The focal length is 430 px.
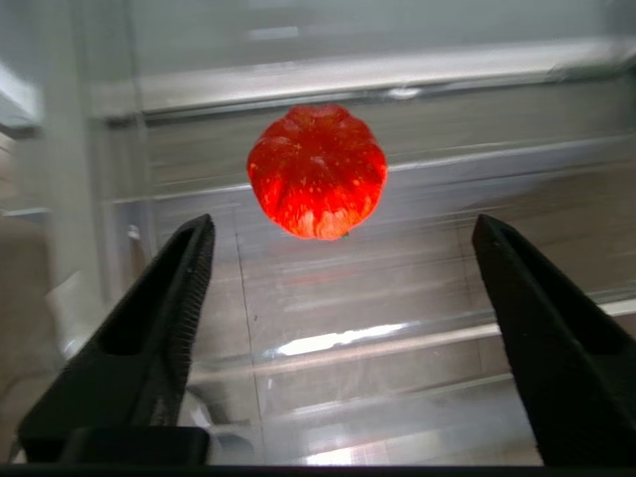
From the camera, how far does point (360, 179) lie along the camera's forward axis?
0.231 meters

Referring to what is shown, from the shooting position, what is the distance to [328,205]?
0.226 m

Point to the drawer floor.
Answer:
(348, 338)

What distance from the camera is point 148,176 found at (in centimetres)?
33.8

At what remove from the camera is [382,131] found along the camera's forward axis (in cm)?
36.5

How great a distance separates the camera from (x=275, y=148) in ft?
0.758

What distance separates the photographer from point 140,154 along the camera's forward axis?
13.13 inches
